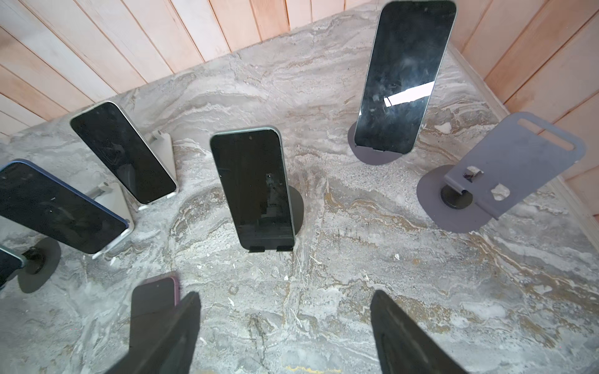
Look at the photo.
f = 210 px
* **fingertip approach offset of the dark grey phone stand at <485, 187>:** 12cm.
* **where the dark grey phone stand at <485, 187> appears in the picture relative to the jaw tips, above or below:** Above.
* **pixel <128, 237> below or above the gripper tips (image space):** Above.
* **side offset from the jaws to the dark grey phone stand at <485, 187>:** 21cm right.
